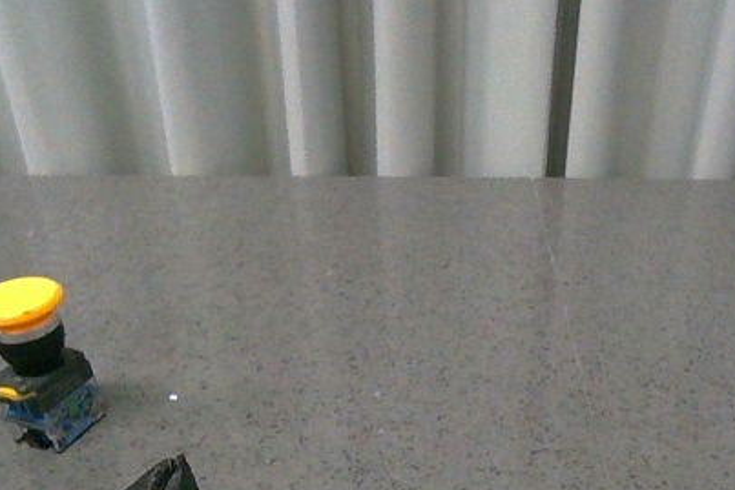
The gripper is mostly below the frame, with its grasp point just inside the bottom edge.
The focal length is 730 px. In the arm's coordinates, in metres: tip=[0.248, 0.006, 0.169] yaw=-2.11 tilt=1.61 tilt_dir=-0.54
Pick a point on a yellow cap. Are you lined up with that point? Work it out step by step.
Yellow cap: pixel (15, 305)
Where the gripper would land, going straight down: below the picture
Offset right in the picture ≈ -0.181 m
Offset up in the picture ≈ 0.201 m
Picture right, in the arm's axes = (cos(yaw), sin(yaw)) = (cos(-2.11), sin(-2.11)) = (-0.513, -0.858)
Picture up, in the arm's axes = (-sin(yaw), cos(yaw)) = (0.858, -0.513)
Move = offset right · picture right + offset up · picture up = -0.181 · (-0.513, -0.858) + 0.201 · (0.858, -0.513) = (0.265, 0.052) m
Goal = tip + move = (0.248, 0.006) + (0.265, 0.052) = (0.513, 0.058) m
Distance to move = √(0.265² + 0.052²) = 0.270 m
Lined up (within 0.02 m)? 0.270 ≥ 0.02, so no
